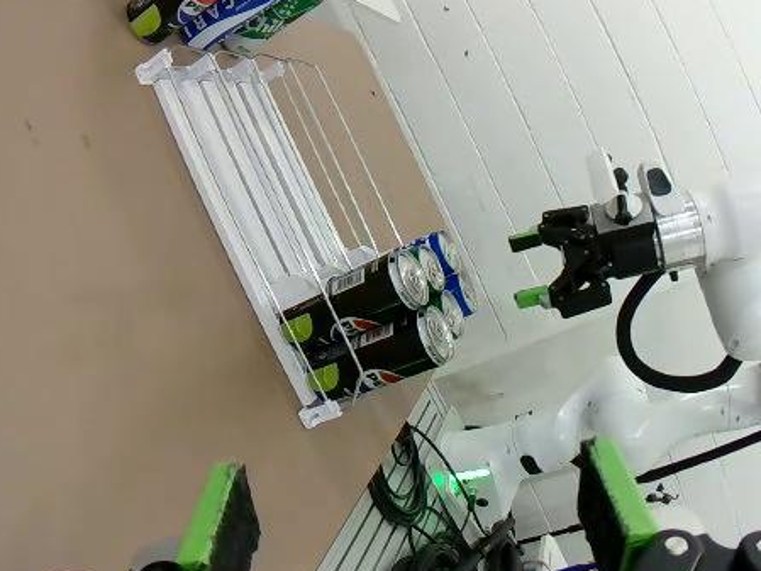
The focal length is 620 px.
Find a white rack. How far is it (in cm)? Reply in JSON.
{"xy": [278, 236], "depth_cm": 62.5}
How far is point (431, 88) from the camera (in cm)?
204.3
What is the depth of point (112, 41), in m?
0.482
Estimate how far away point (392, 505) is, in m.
0.892
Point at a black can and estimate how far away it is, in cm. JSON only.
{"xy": [395, 351], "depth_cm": 53.5}
